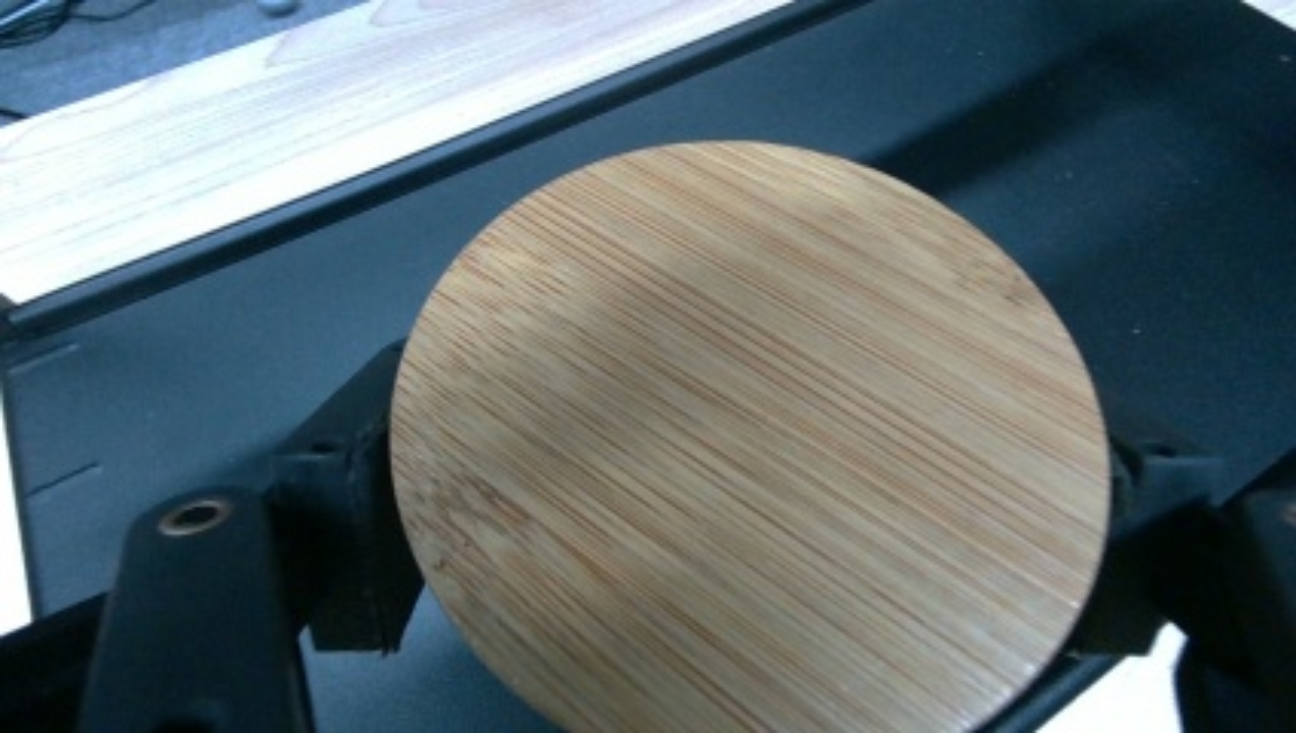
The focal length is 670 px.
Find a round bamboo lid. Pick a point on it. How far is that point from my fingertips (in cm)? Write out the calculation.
Where the fingertips would meet: at (707, 378), depth ≈ 11.2 cm
Round bamboo lid: at (750, 444), depth ≈ 7.1 cm
Ahead = object depth - fingertip depth = 7.1 - 11.2 = -4.1 cm
Right of the fingertips ≈ 0.1 cm
Down from the fingertips ≈ 0.6 cm
Total distance = √(ahead² + right² + down²) = √((-4.1)² + 0.1² + 0.6²) = 4.1 cm
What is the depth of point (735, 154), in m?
0.089
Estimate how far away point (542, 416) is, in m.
0.074
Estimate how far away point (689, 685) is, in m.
0.061
